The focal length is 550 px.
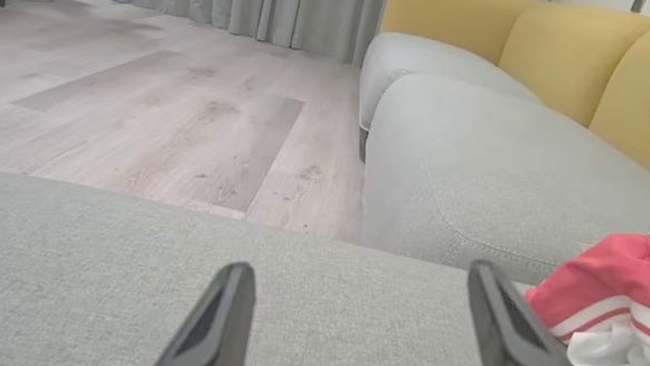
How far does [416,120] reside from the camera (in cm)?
107.4

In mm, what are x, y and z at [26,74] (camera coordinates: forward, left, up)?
(1834, 954, 344)

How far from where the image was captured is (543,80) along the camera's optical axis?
2.008m

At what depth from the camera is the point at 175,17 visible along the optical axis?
3636 mm

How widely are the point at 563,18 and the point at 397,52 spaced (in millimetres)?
634

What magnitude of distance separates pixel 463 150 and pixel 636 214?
260 millimetres

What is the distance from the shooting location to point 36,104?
62.79 inches

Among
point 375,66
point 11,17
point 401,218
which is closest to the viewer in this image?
point 401,218

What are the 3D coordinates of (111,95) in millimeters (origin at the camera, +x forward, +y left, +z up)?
(1840, 687, 278)

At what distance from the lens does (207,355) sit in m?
0.077

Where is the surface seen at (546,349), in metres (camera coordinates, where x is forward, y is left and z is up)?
(0.079, -0.033, -0.025)

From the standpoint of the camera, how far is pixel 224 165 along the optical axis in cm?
152.2

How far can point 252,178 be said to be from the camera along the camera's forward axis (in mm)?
1477

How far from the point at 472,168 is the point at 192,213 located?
18.11 inches

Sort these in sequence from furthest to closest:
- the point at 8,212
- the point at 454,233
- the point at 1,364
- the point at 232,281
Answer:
the point at 454,233 > the point at 8,212 > the point at 1,364 > the point at 232,281

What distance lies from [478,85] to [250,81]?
3.992 ft

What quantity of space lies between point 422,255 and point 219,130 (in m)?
1.262

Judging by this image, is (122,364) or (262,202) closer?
(122,364)

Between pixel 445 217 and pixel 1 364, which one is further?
pixel 445 217

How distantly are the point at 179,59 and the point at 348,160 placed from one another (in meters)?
1.121

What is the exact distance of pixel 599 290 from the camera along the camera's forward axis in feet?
1.025

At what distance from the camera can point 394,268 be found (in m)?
0.406

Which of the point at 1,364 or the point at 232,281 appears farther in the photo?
the point at 1,364
